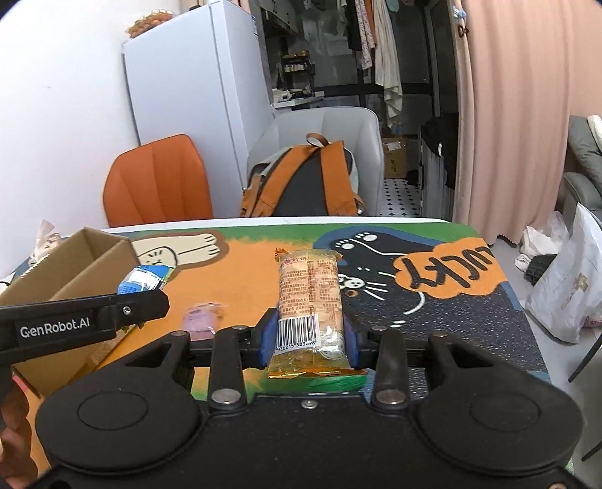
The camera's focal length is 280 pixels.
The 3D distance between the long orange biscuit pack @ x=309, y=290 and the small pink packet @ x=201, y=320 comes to 163 mm.
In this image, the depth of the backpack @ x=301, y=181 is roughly 747 mm.
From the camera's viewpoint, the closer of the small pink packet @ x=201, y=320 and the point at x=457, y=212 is the small pink packet @ x=201, y=320.
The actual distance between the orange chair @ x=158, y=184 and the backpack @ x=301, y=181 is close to 678 mm.
